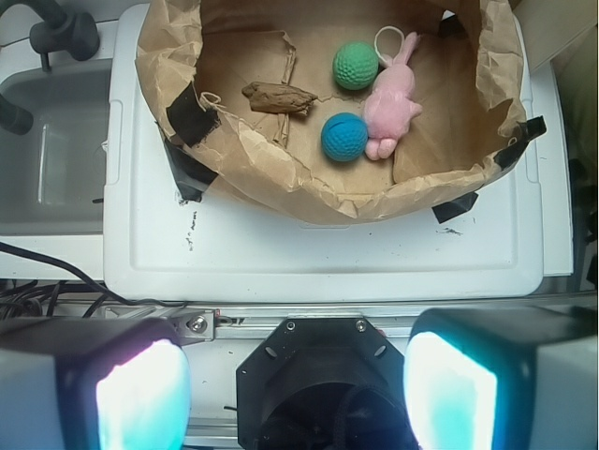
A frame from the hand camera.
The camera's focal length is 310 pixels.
From where the picture was taken, the green ball at pixel 356,66 is about 262 mm away.
As the crow flies, the wood chip at pixel 278,98 to the pink plush rabbit at pixel 393,102 is 100 mm.
The surface at 438,69 lies at a distance from the surface at 369,230 of about 170 mm.
The camera depth at the blue ball at pixel 343,138 is 257 mm.
In this image, the depth of the pink plush rabbit at pixel 393,102 is roughly 250 mm.
